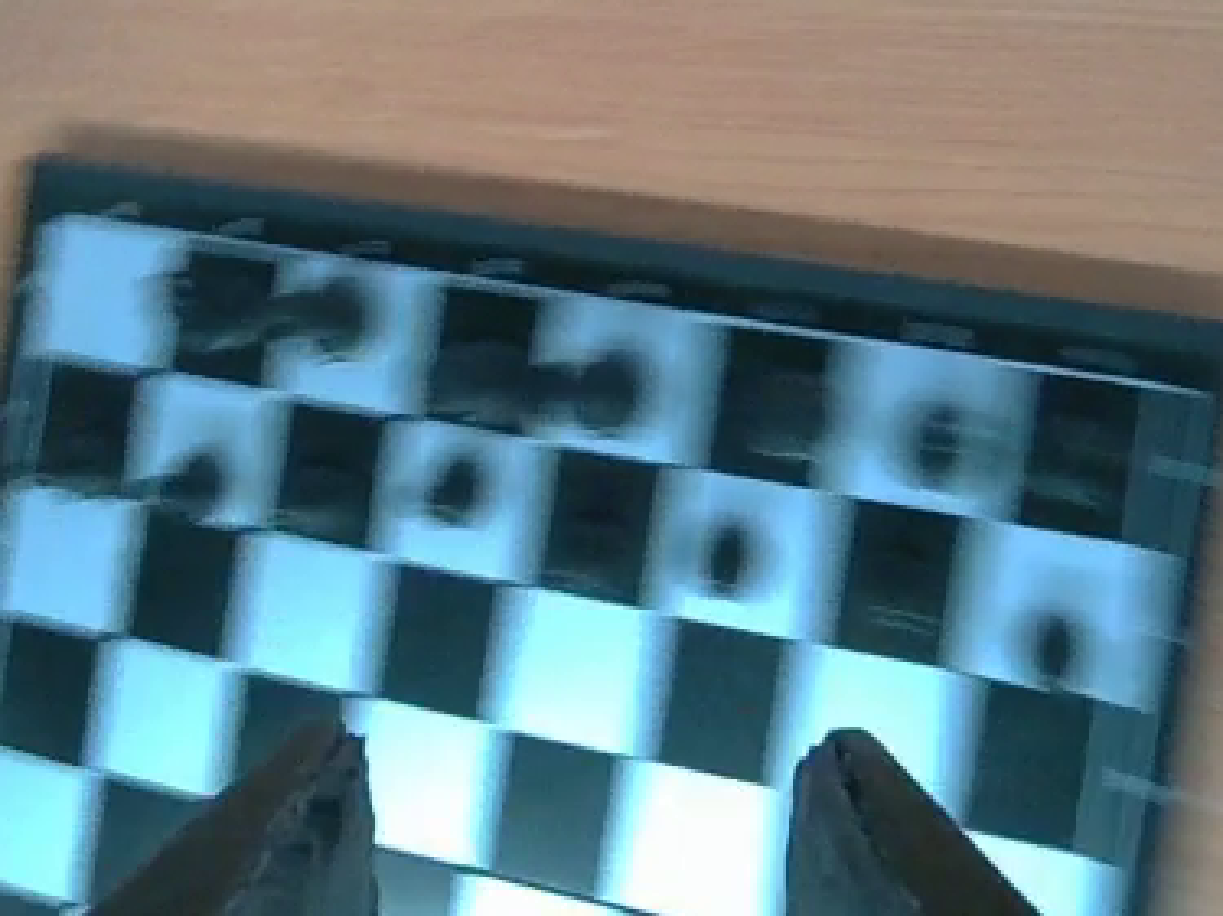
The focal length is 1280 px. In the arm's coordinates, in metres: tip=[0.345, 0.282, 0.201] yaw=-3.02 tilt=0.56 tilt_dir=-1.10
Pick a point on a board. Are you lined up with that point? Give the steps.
Board: at (598, 519)
Going straight down, the gripper lands at: (781, 530)
Gap right in the image ≈ -0.039 m
Gap up in the image ≈ 0.002 m
Image right, in the arm's axes = (cos(yaw), sin(yaw)) = (cos(-3.02), sin(-3.02)) = (-0.993, -0.121)
Image up, in the arm's axes = (-sin(yaw), cos(yaw)) = (0.121, -0.993)
Move = gap right · image right + gap up · image up = -0.039 · (-0.993, -0.121) + 0.002 · (0.121, -0.993) = (0.039, 0.003) m
New position = tip + move = (0.345, 0.282) + (0.039, 0.003) = (0.384, 0.285) m
Length of the move = √(0.039² + 0.003²) = 0.039 m
Lined up (within 0.02 m)? 0.039 ≥ 0.02, so no
